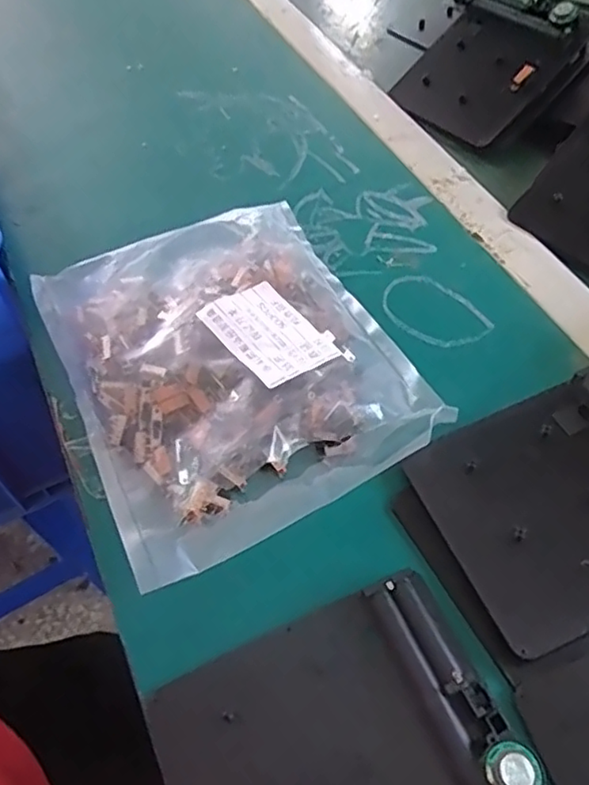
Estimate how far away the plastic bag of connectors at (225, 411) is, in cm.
34.3
